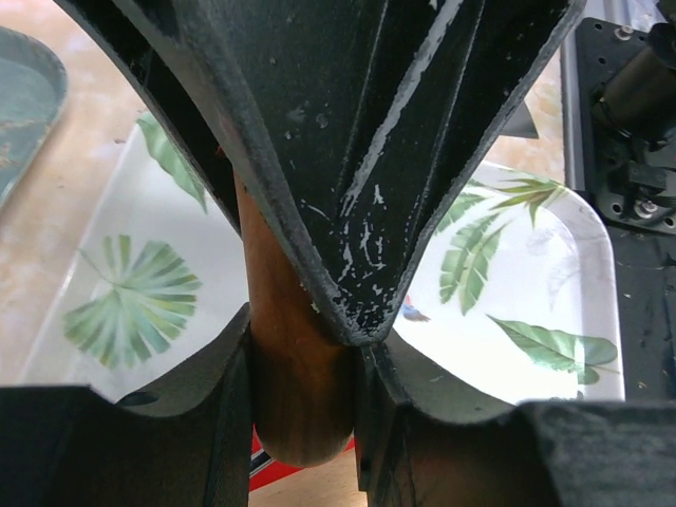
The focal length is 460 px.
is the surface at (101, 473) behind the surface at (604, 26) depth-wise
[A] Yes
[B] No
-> B
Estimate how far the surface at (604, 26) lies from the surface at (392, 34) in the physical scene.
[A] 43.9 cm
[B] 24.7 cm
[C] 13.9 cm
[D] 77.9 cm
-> A
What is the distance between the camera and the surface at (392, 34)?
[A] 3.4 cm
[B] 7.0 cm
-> B
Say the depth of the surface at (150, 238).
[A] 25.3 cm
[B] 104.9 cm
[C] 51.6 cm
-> A
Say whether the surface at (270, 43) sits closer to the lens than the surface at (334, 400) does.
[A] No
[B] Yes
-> B
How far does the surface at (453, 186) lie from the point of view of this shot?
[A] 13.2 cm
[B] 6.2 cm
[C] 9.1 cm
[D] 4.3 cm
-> C
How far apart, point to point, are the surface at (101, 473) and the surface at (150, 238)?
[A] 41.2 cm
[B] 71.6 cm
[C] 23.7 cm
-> C
